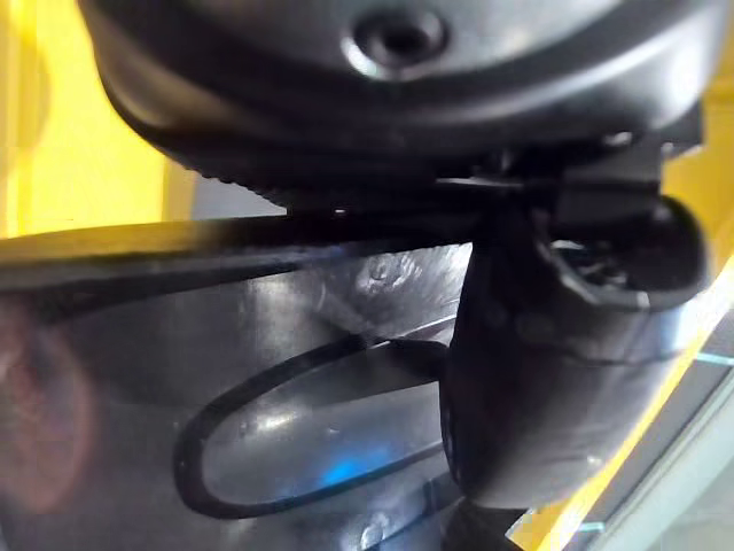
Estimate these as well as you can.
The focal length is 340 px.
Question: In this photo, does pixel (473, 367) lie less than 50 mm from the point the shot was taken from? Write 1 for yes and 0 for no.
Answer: 0

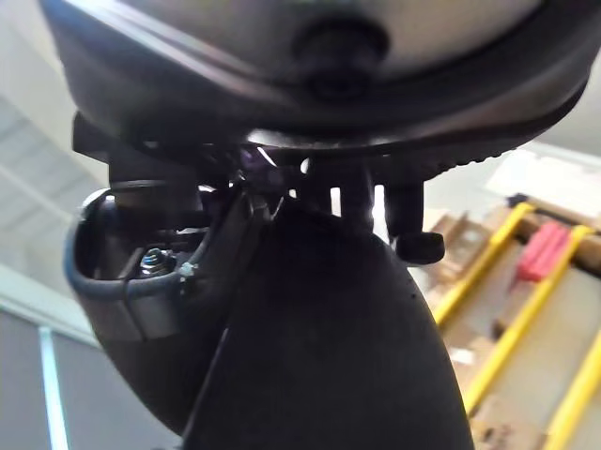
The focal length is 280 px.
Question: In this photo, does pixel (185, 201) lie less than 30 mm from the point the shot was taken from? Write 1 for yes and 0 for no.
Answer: 0

